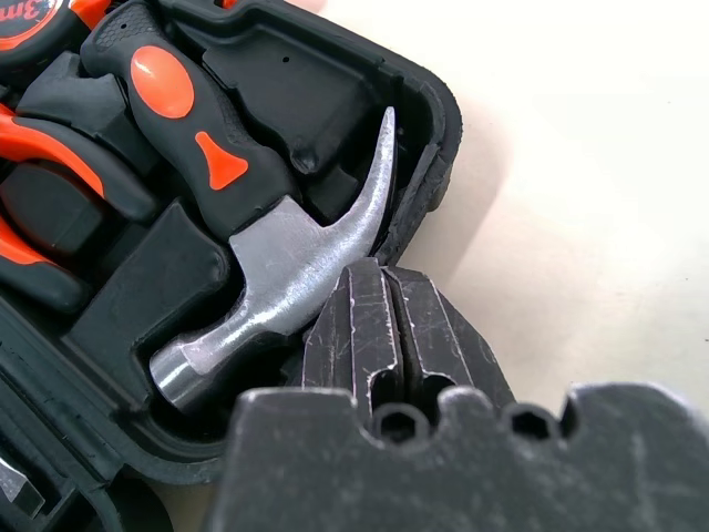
nearest to cam (the hammer seen at column 266, row 255|the point at column 534, row 412)	The point at column 534, row 412
the point at column 54, row 468 observed depth	116mm
depth reading for the point at column 51, row 385	118mm
the point at column 24, row 389 depth value	124mm
lens-to-point at column 468, row 48 distance	153mm
Euclidean the point at column 106, row 391–the point at column 468, row 48	156mm
spatial distance the hammer seen at column 266, row 255 to the point at column 263, row 169	28mm
the point at column 263, row 169 observed depth	132mm
